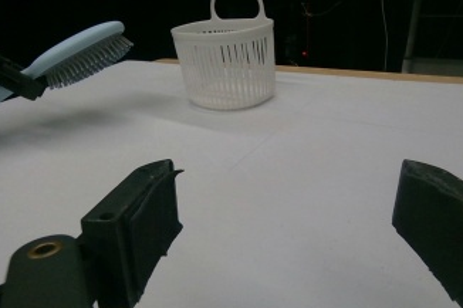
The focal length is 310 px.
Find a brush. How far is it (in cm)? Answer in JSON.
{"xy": [91, 51], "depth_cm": 36.3}
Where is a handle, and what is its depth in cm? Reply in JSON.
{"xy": [216, 17], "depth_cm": 42.8}
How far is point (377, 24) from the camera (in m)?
1.557
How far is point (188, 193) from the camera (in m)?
0.255
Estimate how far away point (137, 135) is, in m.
0.360
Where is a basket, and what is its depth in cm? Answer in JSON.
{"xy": [225, 47], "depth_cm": 34.3}
